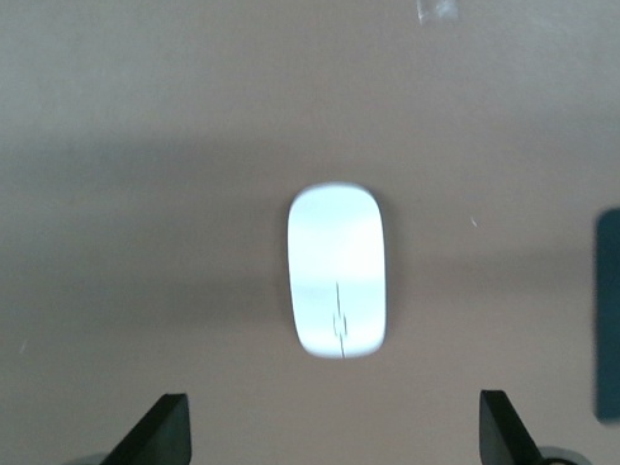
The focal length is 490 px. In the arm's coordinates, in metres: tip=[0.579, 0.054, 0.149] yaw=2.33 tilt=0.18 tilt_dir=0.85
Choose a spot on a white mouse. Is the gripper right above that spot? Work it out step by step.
White mouse: pixel (336, 267)
Where the gripper would land: (347, 250)
Offset right in the image ≈ -0.007 m
Offset up in the image ≈ -0.011 m
Image right, in the arm's axes = (cos(yaw), sin(yaw)) = (cos(2.33), sin(2.33)) = (-0.688, 0.725)
Image up, in the arm's axes = (-sin(yaw), cos(yaw)) = (-0.725, -0.688)
Move = offset right · image right + offset up · image up = -0.007 · (-0.688, 0.725) + (-0.011) · (-0.725, -0.688) = (0.013, 0.002) m
New position = tip + move = (0.579, 0.054) + (0.013, 0.002) = (0.592, 0.056) m
Distance to move = √(0.013² + 0.002²) = 0.013 m
Lined up (within 0.02 m)? 0.013 < 0.02, so yes
